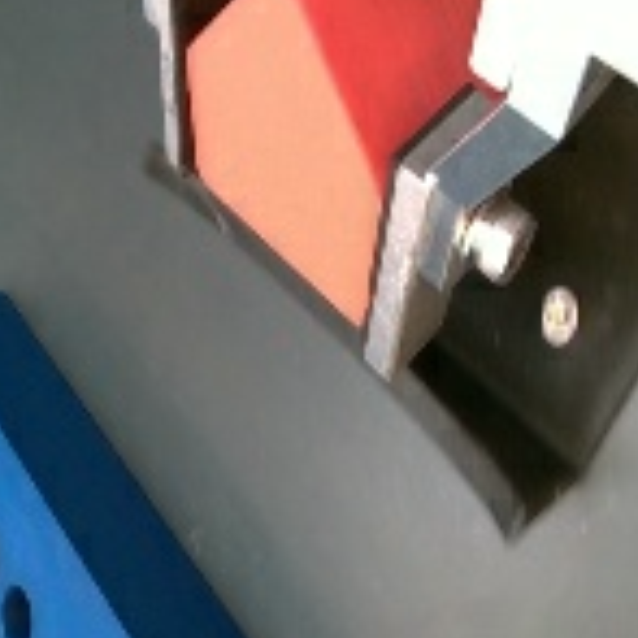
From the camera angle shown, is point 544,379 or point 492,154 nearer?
point 492,154

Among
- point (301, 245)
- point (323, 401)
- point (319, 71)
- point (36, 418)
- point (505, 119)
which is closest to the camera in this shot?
point (505, 119)

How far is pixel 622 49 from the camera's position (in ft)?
0.234

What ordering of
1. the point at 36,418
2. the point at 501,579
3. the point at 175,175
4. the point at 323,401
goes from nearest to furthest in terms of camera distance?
the point at 175,175 → the point at 501,579 → the point at 323,401 → the point at 36,418

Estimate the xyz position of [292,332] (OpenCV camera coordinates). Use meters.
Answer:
(-0.010, 0.004, 0.248)

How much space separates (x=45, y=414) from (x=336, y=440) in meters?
0.126

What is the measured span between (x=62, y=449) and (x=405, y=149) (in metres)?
0.199

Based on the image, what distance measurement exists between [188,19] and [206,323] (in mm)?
131

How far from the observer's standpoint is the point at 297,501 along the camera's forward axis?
244 millimetres

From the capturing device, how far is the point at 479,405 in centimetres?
18.2

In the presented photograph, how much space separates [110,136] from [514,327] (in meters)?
0.186

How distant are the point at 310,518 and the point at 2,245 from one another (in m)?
0.197

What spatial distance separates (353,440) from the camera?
235mm

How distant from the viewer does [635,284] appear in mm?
191

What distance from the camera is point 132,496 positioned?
0.271 m

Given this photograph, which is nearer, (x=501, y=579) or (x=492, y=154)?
(x=492, y=154)

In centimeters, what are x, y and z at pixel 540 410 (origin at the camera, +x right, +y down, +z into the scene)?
(6.3, 2.0, 20.0)

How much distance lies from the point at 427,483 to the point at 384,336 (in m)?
0.101

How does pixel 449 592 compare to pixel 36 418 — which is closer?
pixel 449 592

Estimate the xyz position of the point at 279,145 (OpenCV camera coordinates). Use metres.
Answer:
(-0.008, -0.026, 0.137)

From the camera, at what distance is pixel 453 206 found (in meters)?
0.110

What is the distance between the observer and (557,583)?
20.3 centimetres

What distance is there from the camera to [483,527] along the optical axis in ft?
0.700
